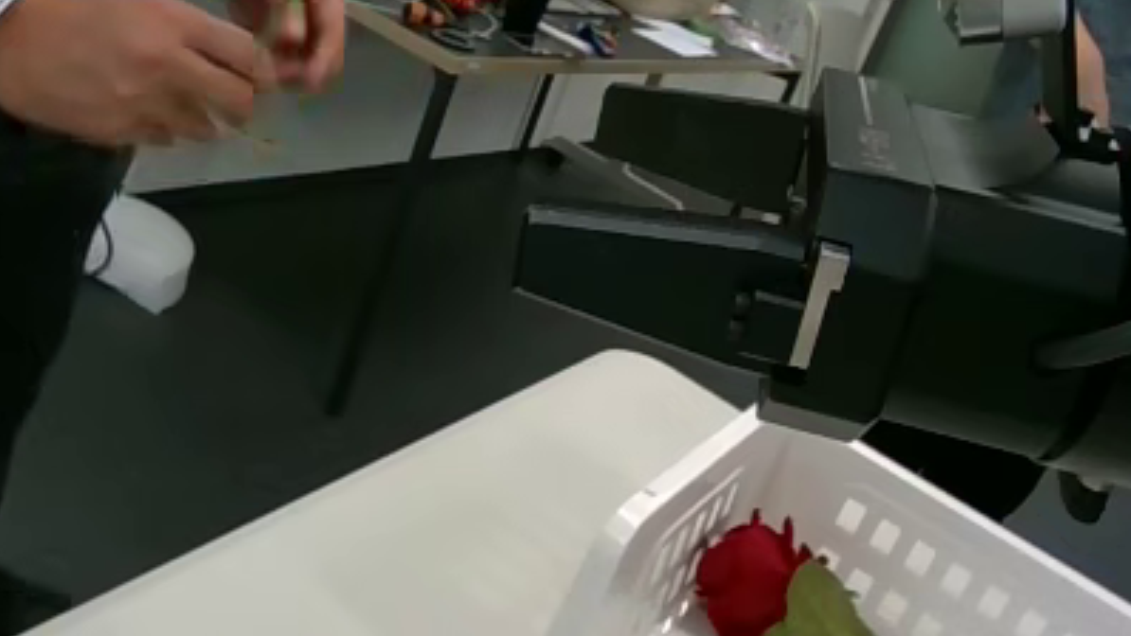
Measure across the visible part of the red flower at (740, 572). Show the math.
True size ~ 5.2 cm
Opposite edges: (702, 556), (785, 593)
Size in pixels = sqrt((785 - 702)**2 + (593 - 556)**2) = 91 px
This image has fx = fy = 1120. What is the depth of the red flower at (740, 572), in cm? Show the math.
Depth = focal length * true size / size in pixels = 1120 * 5.2 / 91 = 64.0 cm
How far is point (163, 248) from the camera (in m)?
2.194
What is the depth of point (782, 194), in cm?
31.9
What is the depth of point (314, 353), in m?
2.207
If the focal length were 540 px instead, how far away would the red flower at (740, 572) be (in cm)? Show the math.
Depth = focal length * true size / size in pixels = 540 * 5.2 / 91 = 30.9 cm
